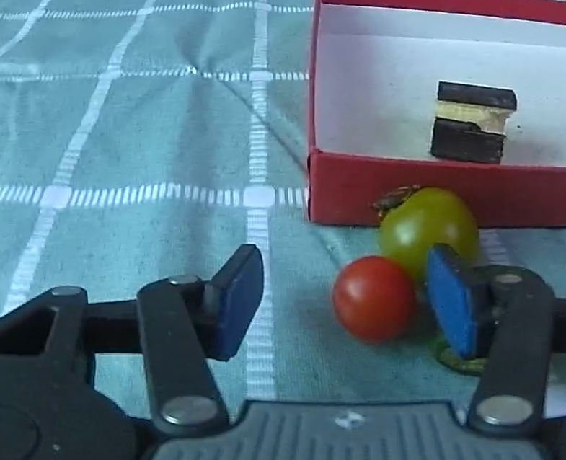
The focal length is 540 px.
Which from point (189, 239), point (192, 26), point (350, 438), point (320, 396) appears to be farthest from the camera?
point (192, 26)

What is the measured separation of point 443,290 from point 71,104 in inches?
8.90

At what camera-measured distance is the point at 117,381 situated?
15.5 centimetres

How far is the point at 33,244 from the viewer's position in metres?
0.196

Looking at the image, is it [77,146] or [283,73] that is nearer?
[77,146]

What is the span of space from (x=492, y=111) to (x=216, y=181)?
12.0cm

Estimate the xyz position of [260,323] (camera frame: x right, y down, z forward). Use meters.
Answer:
(-0.008, 0.031, 0.175)

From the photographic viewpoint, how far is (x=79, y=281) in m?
0.184

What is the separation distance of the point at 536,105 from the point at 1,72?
1.057ft

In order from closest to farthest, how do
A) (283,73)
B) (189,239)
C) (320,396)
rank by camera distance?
(320,396)
(189,239)
(283,73)

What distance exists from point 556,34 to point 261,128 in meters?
0.228

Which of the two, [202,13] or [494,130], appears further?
[202,13]

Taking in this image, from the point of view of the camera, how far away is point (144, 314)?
0.095 metres

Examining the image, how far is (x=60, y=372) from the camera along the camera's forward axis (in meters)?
0.072

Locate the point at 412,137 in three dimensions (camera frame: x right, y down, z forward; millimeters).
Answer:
(61, -43, 247)

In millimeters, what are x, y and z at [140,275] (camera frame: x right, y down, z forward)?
(-51, 17, 187)

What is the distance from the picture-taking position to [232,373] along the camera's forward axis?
0.160 meters

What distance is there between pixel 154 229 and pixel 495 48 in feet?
0.831

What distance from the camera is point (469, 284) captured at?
10.3 cm

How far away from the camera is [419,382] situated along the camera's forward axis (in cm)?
15.7

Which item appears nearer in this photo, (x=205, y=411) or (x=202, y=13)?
(x=205, y=411)

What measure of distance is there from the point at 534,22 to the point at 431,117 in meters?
0.141

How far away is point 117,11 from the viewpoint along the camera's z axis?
0.360 metres
